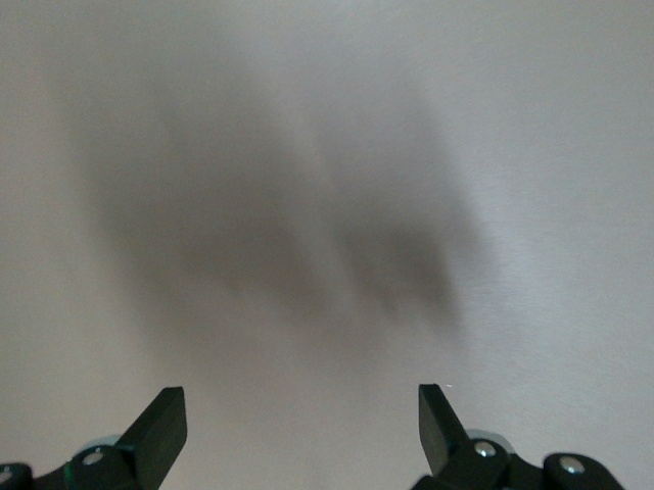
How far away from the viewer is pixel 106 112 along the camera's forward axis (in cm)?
27.5

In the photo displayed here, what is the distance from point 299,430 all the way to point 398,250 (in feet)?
0.427

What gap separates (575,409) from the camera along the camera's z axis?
211 mm

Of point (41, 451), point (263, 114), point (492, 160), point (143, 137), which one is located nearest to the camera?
point (492, 160)

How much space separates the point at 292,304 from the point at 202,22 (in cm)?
19.1

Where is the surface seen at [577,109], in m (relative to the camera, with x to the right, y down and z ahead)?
(0.130, -0.072, 0.205)

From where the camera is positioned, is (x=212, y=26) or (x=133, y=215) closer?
(x=212, y=26)

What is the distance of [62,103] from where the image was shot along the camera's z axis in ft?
0.929

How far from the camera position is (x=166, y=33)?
0.261 metres

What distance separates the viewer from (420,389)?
14.5 centimetres

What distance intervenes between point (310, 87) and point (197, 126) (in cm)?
7.9

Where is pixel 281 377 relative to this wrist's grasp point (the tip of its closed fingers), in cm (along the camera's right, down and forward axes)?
(-2.0, 2.4, 8.8)

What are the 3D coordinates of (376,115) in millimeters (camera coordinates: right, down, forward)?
(27, -76, 230)

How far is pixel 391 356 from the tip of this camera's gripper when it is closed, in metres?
0.085

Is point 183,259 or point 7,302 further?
point 7,302

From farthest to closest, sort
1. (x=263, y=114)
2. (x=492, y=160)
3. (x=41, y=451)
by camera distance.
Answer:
(x=41, y=451), (x=263, y=114), (x=492, y=160)

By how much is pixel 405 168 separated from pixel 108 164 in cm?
20.5

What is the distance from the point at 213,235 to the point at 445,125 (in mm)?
158

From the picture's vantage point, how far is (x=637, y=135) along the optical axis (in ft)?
0.653

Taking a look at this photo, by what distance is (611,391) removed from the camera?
207 mm

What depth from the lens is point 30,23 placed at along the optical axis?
11.27 inches

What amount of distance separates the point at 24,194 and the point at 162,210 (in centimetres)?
12.2

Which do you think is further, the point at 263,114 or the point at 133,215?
the point at 133,215

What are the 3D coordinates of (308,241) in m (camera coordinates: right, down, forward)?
(-0.013, -0.003, 0.244)

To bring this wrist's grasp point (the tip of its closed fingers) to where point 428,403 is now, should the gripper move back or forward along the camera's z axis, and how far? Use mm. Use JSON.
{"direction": "back", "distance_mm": 30}

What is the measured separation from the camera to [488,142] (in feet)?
0.709

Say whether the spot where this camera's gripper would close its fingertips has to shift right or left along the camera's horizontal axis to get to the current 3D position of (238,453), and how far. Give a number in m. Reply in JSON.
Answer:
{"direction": "left", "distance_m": 0.050}
